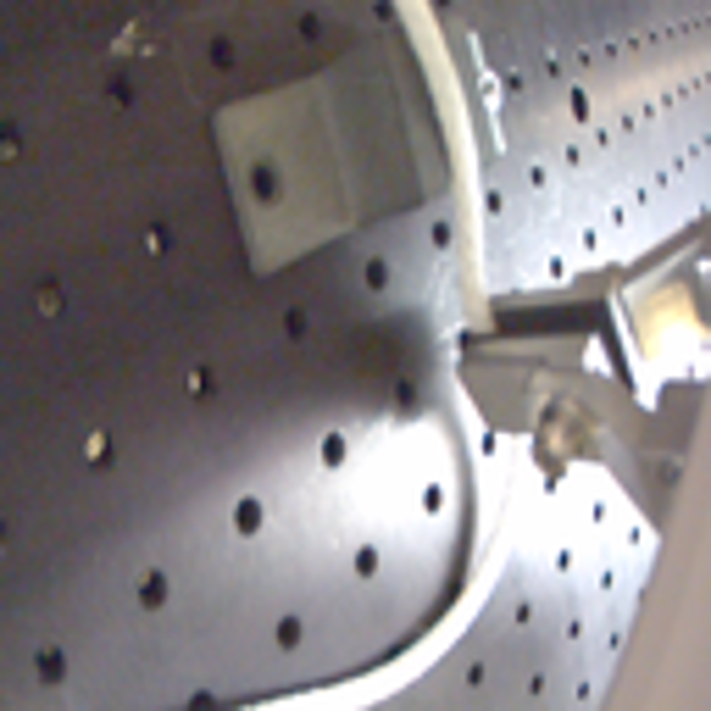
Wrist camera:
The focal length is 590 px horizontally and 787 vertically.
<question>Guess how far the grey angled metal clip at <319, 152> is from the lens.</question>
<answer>Approx. 130 millimetres</answer>
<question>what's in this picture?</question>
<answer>a dark metal surface full of small holes, with a bent grey bracket-like piece, a pale cable and a metal fixture on it.</answer>
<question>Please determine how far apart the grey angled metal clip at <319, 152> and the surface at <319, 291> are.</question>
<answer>Approx. 24 millimetres</answer>
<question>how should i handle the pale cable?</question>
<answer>move it gently and don't yank it or bend it sharply, since it runs right by the metal fixture.</answer>
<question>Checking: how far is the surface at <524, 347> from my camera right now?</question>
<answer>Approx. 120 millimetres</answer>
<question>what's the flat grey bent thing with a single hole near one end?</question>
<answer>looks like a metal bracket</answer>
